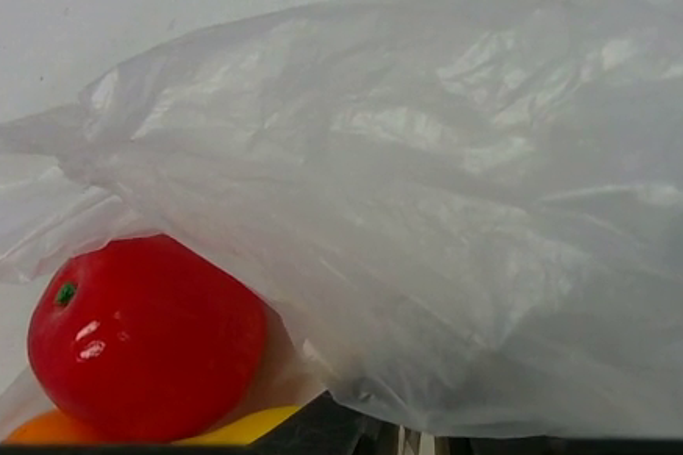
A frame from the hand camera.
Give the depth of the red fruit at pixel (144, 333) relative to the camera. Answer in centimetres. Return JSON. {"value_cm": 19.9}
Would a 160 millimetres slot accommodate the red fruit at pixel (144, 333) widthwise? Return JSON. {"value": true}
